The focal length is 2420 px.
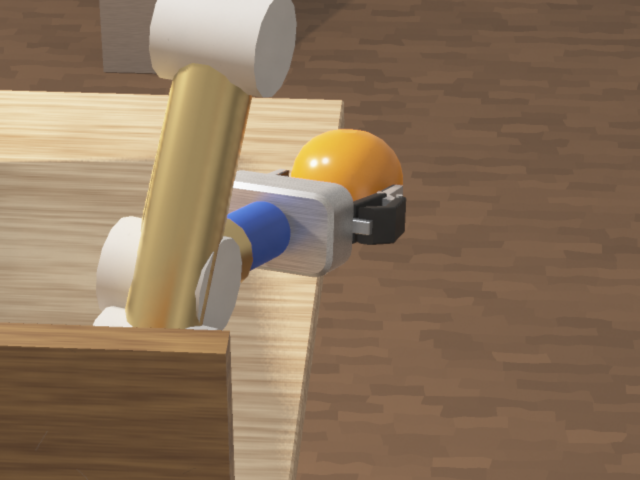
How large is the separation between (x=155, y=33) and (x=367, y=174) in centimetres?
29.8

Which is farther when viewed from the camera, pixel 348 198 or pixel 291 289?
pixel 291 289

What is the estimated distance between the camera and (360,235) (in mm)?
1687

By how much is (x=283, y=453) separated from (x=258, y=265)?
196mm

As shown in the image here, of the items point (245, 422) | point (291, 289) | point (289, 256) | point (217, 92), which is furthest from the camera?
point (291, 289)

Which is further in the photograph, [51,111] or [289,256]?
[51,111]

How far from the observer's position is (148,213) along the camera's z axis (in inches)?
59.28

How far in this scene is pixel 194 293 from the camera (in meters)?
1.50

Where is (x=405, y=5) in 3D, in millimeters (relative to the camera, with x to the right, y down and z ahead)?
(157, -430, 4438)

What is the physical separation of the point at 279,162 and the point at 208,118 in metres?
0.64

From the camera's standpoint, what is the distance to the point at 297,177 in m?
1.77

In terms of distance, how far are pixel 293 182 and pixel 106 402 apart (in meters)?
0.51

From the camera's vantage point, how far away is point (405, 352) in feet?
11.40

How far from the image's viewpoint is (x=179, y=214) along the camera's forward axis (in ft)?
4.89

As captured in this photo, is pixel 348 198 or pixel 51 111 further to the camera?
pixel 51 111

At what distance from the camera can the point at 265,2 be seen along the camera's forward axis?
1483 mm

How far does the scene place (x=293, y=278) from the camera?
6.449 feet

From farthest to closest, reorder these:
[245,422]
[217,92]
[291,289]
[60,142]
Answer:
1. [60,142]
2. [291,289]
3. [245,422]
4. [217,92]

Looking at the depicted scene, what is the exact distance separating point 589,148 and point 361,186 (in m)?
2.27

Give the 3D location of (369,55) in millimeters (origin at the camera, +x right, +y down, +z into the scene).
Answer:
(87, -325, 4269)

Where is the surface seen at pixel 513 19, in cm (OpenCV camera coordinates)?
(35.1, -40.0, 438.6)

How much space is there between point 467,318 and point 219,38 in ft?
6.89

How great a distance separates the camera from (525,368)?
343.9 centimetres
